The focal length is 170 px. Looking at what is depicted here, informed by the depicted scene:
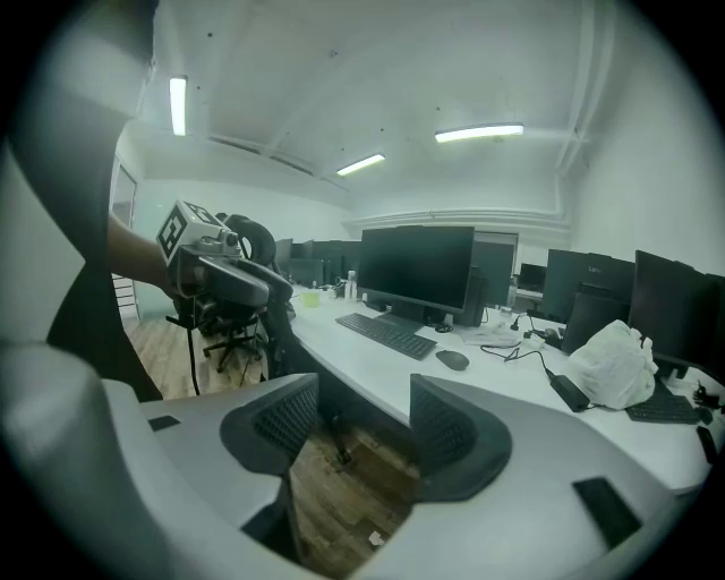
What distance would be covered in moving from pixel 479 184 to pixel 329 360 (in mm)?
3695

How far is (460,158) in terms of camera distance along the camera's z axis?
2621 mm

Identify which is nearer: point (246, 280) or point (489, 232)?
point (246, 280)

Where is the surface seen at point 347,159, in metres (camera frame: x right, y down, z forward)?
(-0.396, -3.192, 3.539)

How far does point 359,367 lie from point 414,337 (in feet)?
0.841

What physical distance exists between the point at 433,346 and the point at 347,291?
63.9cm

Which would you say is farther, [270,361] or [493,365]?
[270,361]

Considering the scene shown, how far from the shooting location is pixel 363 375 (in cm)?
41.2

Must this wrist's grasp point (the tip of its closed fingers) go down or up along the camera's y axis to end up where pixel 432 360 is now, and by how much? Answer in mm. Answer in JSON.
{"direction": "down", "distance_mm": 160}

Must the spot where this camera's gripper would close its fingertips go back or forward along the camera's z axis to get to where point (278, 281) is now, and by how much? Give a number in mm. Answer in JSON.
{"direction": "forward", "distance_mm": 108}

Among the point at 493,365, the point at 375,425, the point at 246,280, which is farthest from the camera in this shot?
the point at 375,425

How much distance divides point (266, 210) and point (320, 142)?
1.905 metres

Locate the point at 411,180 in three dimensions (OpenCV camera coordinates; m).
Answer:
(1.109, -2.543, 3.475)

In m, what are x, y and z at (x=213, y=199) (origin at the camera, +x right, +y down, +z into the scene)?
(-3.018, -1.834, 2.547)

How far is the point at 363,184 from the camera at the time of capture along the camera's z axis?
14.805 feet

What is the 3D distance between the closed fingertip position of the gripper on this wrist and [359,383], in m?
0.324

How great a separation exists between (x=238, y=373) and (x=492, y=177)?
4556 mm

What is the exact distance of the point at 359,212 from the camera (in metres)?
4.731

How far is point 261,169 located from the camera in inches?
122.91

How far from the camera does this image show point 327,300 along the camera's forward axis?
111.1 cm

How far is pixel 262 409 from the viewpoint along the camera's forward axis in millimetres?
63

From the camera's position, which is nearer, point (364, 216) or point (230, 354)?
point (230, 354)

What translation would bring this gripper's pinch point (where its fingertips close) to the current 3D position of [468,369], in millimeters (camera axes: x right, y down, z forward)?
(312, 177, 322)

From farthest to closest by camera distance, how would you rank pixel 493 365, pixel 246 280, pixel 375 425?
pixel 375 425 → pixel 493 365 → pixel 246 280

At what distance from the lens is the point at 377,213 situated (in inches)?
168.27

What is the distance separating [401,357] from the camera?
502 mm

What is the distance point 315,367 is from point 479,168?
390.9cm
